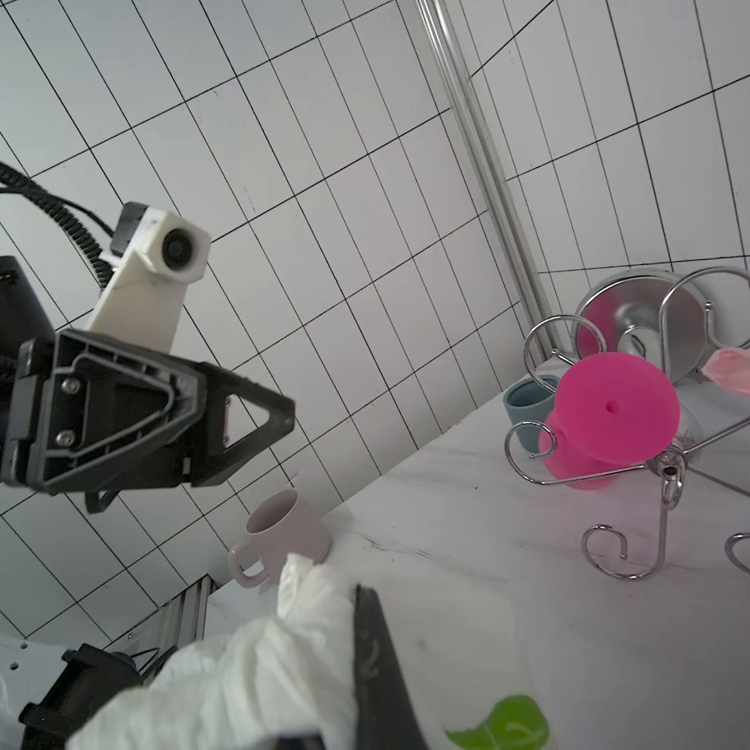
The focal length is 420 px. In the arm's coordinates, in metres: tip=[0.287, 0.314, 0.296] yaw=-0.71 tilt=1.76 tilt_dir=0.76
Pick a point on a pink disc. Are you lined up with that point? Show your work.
Pink disc: at (616, 410)
Spot straight below the gripper: (355, 613)
Error right in the picture: about 0.157 m
Error up in the picture: about 0.209 m
Picture right, in the arm's axes = (cos(yaw), sin(yaw)) = (cos(-0.71), sin(-0.71)) = (0.758, -0.652)
Picture up, in the arm's axes = (-sin(yaw), cos(yaw)) = (0.652, 0.758)
Move = error right * picture right + error up * picture up = 0.157 * (0.758, -0.652) + 0.209 * (0.652, 0.758) = (0.255, 0.056) m
Goal = tip + move = (0.287, 0.314) + (0.255, 0.056) = (0.542, 0.370) m
Distance to move = sqrt(0.255^2 + 0.056^2) = 0.261 m
Lined up (within 0.02 m)? 0.261 >= 0.02, so no
